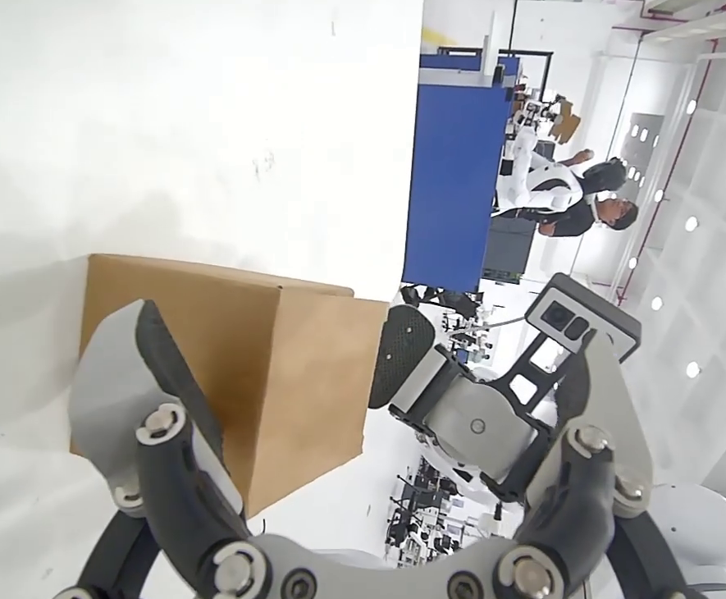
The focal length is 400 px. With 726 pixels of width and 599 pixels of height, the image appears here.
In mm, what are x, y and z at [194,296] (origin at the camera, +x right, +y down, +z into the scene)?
(-58, -1, 135)

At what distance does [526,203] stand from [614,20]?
235.37 inches

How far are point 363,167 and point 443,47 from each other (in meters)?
3.892

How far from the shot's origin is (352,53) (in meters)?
0.342

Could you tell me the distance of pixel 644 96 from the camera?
241.39 inches

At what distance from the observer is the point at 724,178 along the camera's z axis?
17.066 feet

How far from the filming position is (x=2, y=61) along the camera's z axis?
0.112 m

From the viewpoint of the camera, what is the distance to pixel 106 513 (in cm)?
17.2

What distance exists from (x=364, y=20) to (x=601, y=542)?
41.2cm

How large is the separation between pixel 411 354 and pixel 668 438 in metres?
7.259

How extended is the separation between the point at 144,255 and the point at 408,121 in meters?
0.469

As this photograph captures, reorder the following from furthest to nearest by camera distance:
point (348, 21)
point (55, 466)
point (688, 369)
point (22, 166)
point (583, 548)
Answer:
point (688, 369) > point (348, 21) > point (55, 466) > point (22, 166) > point (583, 548)

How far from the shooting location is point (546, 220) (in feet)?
8.117

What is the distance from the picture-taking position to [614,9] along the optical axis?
228.96 inches

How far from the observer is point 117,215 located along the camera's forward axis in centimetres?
15.9

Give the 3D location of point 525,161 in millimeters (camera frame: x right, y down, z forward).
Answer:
(900, -766, 2153)

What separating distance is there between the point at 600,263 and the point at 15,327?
8.039 m

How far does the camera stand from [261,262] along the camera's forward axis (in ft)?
0.874

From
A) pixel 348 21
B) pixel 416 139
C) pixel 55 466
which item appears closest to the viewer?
pixel 55 466

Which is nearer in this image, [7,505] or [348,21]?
[7,505]

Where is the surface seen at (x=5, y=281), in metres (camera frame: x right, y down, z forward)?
(-0.113, -0.006, 0.123)

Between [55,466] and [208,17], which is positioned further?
[208,17]

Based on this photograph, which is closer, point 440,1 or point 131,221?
point 131,221
